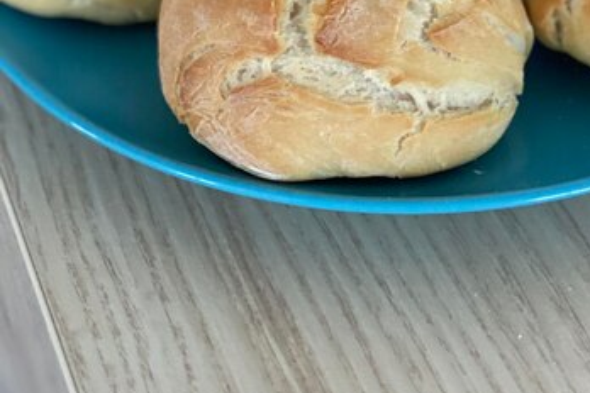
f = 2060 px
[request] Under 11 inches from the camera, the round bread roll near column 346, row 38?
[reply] No.
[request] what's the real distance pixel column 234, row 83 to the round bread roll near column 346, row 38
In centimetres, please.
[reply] Best guess: 3 centimetres.
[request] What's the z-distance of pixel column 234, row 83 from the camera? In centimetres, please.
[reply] It's roughly 54 centimetres from the lens.
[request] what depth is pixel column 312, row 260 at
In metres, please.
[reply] Close to 0.56 metres.
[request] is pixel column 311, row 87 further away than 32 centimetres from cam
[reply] Yes.
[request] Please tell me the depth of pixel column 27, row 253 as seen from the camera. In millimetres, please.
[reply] 569 millimetres, roughly.
